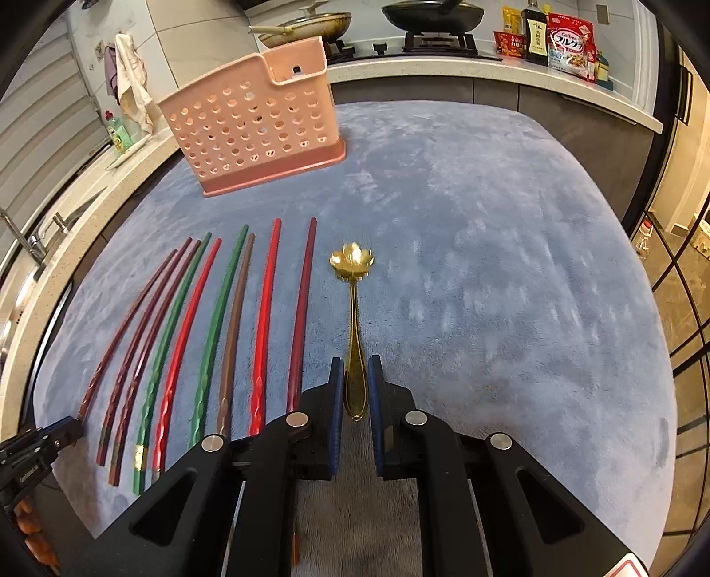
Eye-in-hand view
**I want to know how far the spot at <534, 93> is from the camera.**
42.7 cm.

**I want to know how far the pink perforated utensil holder at <252, 119> is from the camera.**
22.1 cm.

**I want to know how far the gold spoon at <353, 310> is from the camera.**
16.3 cm.

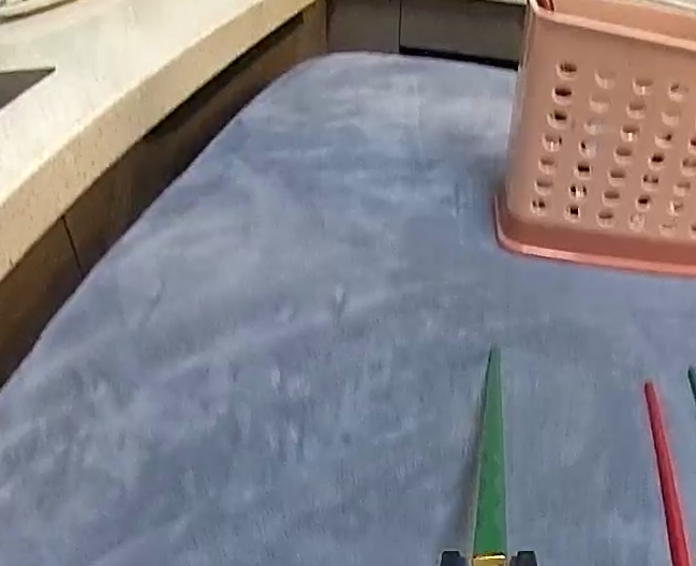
**I want to know how far the spot at <488, 172> is from the camera.**
44.9 cm.

**I want to know how far the perforated pink plastic caddy at <648, 159> is from the camera.**
32.3 cm.

**I want to know how far the spot at <597, 359> is from the camera.**
31.3 cm.

